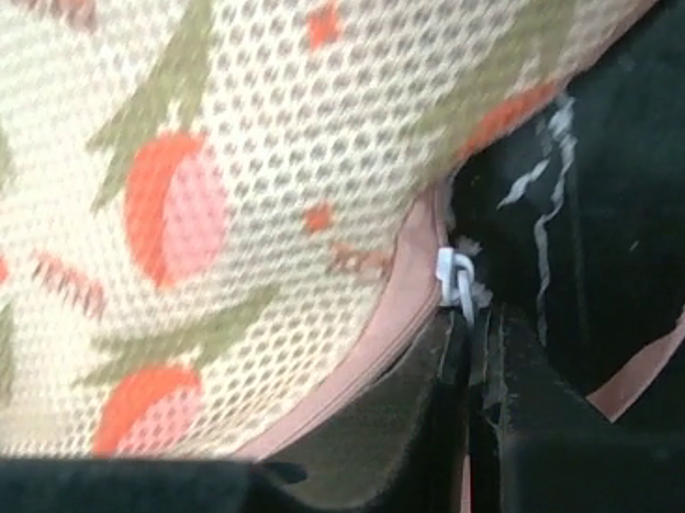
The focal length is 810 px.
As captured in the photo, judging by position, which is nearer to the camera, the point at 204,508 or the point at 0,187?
the point at 204,508

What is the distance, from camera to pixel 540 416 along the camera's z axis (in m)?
0.088

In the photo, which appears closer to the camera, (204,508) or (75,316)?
(204,508)

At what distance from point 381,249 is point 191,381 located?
1.87 inches

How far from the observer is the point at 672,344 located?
14.3 cm

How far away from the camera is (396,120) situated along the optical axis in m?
0.129

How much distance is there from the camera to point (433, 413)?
9.4 centimetres

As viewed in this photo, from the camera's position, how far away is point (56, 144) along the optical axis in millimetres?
155

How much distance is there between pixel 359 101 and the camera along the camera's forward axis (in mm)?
128

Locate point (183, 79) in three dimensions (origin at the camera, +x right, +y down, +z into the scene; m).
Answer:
(-0.024, -0.028, 0.136)

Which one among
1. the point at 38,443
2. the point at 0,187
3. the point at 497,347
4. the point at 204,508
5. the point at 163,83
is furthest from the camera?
the point at 38,443

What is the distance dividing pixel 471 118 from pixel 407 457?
2.68 inches

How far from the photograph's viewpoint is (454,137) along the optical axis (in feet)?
0.430

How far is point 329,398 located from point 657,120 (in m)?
0.078

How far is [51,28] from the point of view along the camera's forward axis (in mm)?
145

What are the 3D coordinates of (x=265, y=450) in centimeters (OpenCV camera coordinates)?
(-1.4, 3.7, 16.2)

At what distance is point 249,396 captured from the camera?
6.27 inches

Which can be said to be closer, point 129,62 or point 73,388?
point 129,62

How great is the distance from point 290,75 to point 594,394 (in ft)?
0.273

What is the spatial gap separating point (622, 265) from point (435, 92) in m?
0.050

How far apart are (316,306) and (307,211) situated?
0.019m

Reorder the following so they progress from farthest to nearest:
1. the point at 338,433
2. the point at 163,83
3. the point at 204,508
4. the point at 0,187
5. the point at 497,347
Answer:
1. the point at 0,187
2. the point at 163,83
3. the point at 497,347
4. the point at 338,433
5. the point at 204,508

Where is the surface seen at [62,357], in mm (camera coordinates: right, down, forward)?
(-54, 20, 176)
